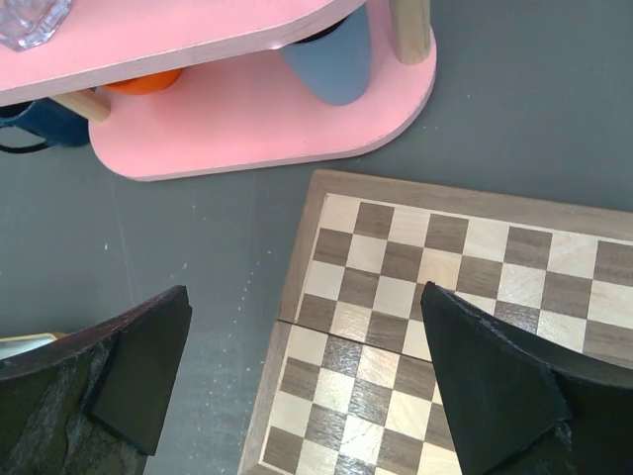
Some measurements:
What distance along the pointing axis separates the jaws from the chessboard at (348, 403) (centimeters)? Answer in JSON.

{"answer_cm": 2.0}

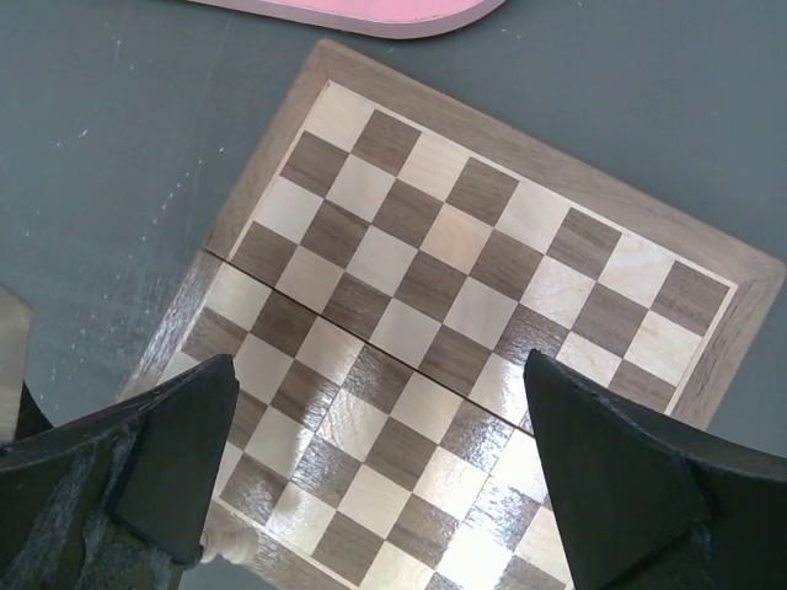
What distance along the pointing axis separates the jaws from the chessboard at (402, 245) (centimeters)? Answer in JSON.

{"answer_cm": 11.5}

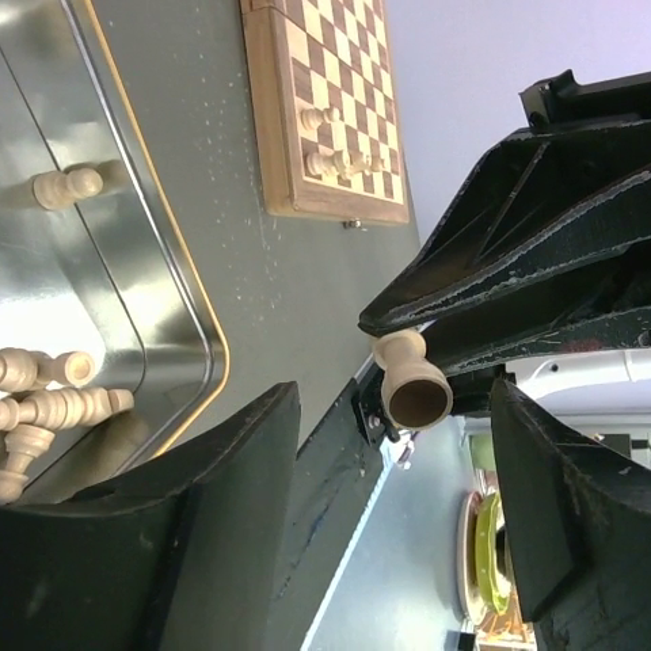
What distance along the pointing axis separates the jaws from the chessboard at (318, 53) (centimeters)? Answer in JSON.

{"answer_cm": 37.7}

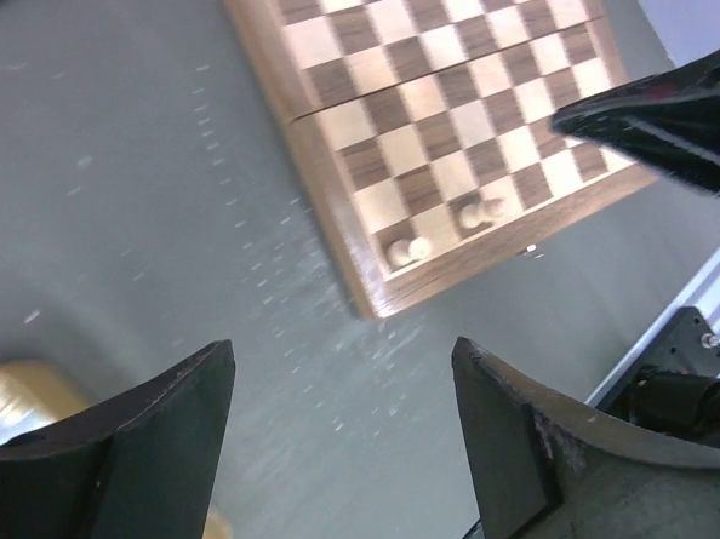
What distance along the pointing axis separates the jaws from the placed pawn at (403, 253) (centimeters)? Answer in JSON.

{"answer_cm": 14.7}

